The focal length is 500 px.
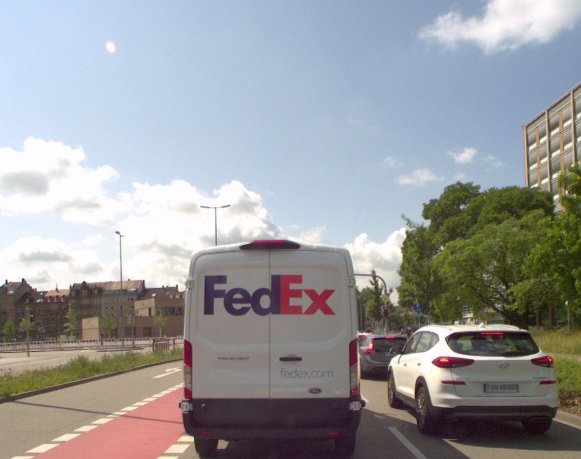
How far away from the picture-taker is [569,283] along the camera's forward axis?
63.2 feet

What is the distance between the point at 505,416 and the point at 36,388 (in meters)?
11.2

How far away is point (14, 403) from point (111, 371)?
24.2 ft

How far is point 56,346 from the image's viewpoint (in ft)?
193

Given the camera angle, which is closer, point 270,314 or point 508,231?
point 270,314

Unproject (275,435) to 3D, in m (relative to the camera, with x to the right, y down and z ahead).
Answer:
(-0.16, 2.12, 4.94)

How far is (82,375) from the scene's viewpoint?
1565 centimetres

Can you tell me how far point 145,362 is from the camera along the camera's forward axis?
2167cm

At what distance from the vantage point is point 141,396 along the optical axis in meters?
11.7

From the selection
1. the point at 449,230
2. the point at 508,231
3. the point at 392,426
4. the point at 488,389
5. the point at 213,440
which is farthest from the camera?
the point at 449,230

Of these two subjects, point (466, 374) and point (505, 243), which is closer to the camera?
point (466, 374)

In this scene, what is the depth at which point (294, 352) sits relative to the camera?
527 cm

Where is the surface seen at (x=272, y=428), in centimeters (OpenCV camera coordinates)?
(-20, 207, 502)

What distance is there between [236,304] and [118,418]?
15.4 ft

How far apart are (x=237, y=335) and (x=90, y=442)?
10.5 feet

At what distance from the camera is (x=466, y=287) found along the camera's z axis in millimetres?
31290

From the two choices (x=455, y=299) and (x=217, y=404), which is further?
(x=455, y=299)

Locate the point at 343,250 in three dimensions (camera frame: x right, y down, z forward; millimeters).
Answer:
(583, 254, 5633)

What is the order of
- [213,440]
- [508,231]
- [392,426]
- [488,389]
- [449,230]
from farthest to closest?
[449,230] → [508,231] → [392,426] → [488,389] → [213,440]

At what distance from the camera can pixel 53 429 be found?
763 centimetres

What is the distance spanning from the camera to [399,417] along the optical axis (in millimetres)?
8497

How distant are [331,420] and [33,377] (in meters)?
11.3

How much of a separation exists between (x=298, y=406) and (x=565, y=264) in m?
17.6
